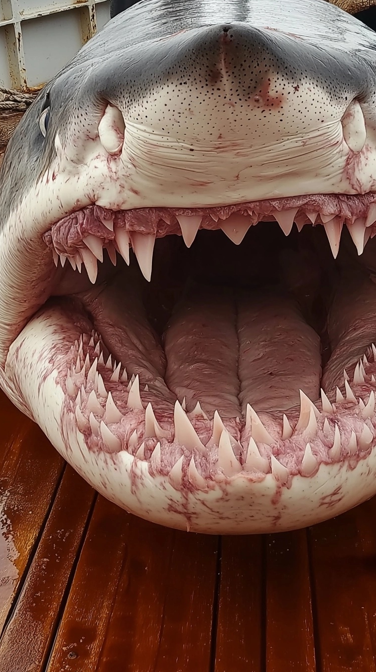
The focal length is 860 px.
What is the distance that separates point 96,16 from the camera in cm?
813

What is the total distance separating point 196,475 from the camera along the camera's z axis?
1092 millimetres

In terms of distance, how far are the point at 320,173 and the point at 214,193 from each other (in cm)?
13

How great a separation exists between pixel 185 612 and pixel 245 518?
0.40 m

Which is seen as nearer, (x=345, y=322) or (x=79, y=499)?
(x=345, y=322)

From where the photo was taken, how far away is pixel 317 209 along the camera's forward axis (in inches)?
41.3

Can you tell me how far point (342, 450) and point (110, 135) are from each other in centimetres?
49

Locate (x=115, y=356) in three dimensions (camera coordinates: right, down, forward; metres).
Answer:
(-0.12, 0.03, 1.45)

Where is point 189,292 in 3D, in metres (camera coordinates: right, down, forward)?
(0.00, -0.09, 1.79)

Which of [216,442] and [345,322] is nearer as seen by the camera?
[216,442]

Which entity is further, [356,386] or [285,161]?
[356,386]

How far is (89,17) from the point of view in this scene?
25.7 feet

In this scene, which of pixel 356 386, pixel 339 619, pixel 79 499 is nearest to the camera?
pixel 356 386

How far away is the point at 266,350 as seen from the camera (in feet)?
5.14

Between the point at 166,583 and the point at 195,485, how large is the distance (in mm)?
502

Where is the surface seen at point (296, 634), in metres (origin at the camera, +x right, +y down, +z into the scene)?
(0.17, 0.46, 1.41)

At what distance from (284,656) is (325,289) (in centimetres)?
70

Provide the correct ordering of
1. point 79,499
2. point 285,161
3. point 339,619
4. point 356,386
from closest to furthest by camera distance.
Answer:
point 285,161, point 356,386, point 339,619, point 79,499

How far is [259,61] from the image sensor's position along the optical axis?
3.01 feet

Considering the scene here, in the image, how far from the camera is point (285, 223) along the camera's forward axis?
3.44 ft

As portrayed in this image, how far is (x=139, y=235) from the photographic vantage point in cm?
110

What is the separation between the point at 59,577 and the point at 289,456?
2.13 ft

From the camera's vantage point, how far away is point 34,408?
1.39 metres
